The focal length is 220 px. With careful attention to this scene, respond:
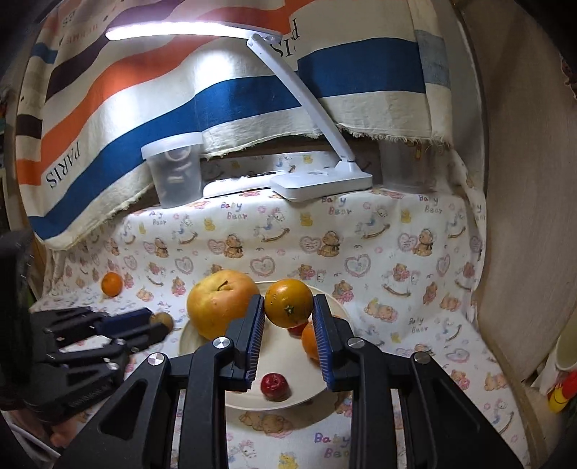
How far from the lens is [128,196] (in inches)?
11.34

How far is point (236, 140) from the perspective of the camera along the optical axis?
283mm

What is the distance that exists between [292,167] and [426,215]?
0.221 meters

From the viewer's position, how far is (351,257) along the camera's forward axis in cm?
28.3

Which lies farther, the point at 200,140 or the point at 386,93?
the point at 200,140

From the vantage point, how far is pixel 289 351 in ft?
0.712

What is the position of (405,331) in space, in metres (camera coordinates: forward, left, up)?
(0.252, -0.158, -0.118)

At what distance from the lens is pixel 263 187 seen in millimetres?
323

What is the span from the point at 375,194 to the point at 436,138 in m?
0.109

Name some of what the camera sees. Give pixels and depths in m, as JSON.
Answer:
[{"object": "big yellow apple", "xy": [220, 305], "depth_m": 0.198}, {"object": "small brown fruit", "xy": [163, 320], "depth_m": 0.162}, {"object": "frosted plastic tub", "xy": [177, 170], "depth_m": 0.279}, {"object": "white desk lamp", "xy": [321, 180], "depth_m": 0.253}, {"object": "cream plate", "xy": [252, 399], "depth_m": 0.163}, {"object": "striped cloth", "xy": [216, 105], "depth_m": 0.254}]

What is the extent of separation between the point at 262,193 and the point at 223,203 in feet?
0.186

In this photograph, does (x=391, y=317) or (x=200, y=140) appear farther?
(x=200, y=140)

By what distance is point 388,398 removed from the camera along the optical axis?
1.84 inches

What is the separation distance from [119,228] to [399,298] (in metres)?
0.457

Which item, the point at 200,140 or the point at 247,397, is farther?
the point at 200,140

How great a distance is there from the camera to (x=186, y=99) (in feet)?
0.930

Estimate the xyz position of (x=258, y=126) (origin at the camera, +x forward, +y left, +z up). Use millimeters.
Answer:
(296, 46, 175)

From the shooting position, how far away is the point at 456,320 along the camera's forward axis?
0.242 metres
